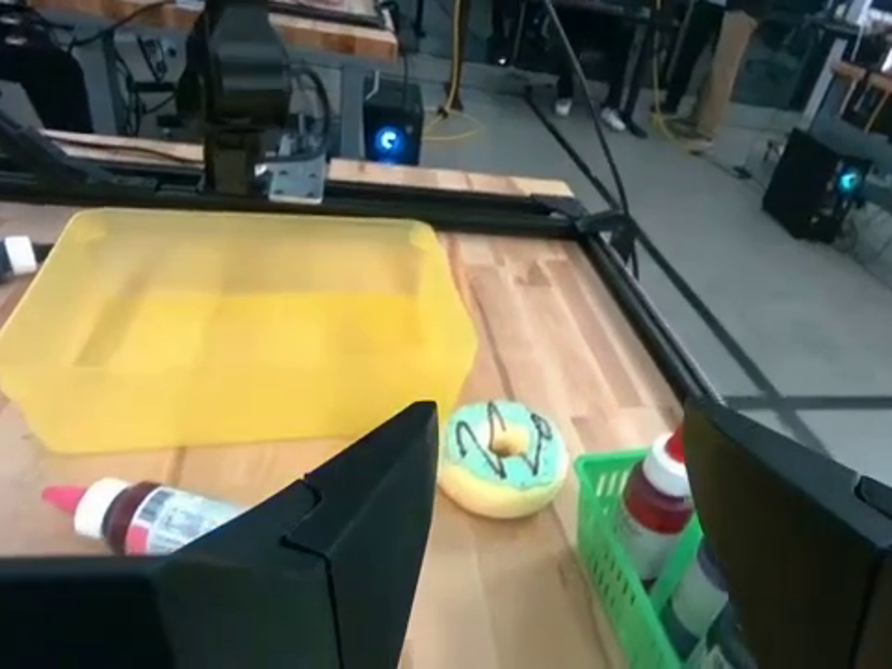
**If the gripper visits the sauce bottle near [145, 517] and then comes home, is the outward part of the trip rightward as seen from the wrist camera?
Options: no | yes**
no

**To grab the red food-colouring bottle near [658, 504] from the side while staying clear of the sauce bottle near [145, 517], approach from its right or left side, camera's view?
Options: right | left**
right

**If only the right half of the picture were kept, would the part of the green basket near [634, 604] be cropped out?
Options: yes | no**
no

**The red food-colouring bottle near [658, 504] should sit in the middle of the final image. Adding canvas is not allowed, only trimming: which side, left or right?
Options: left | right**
left

